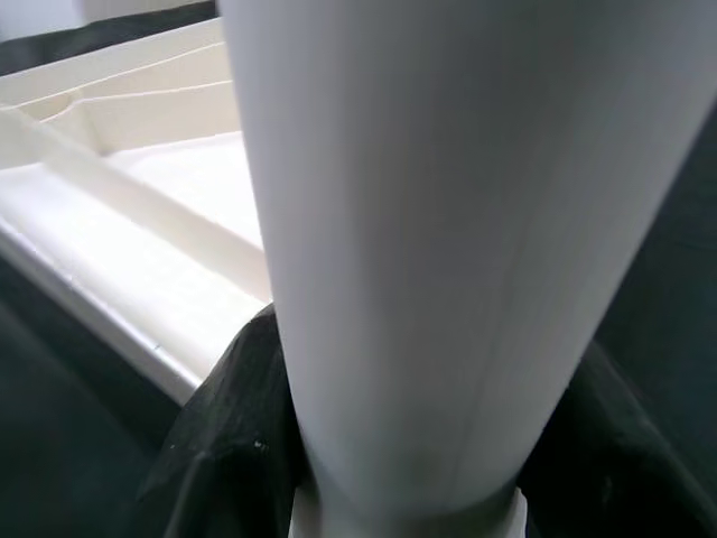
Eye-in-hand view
**Question:** What is the direct line distance between the point at (501, 433) and the point at (565, 108) (cm)? Just the number.
**Answer:** 3.7

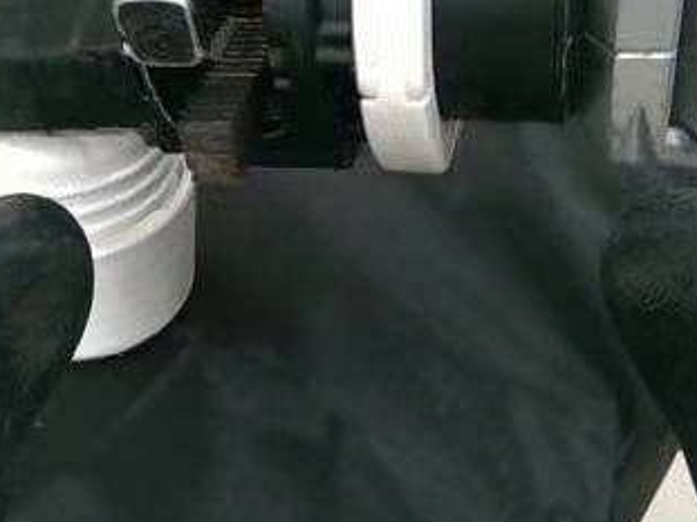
**Question:** What is the direct line distance between the point at (68, 274) and the point at (50, 110) (cm)? Just the number.
**Answer:** 6.8

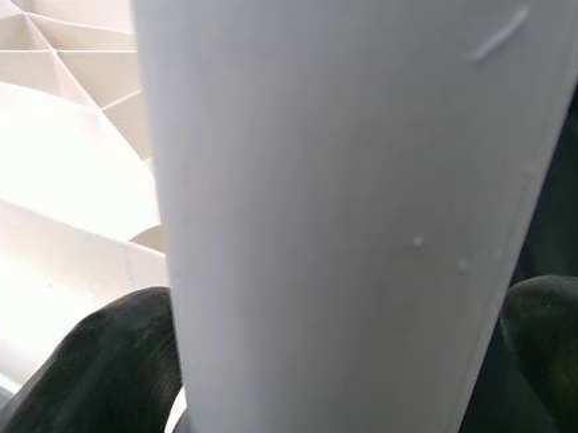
**Question:** What is the direct line distance between the point at (281, 241) and the point at (462, 379) (cm)? Just the number.
**Answer:** 2.8

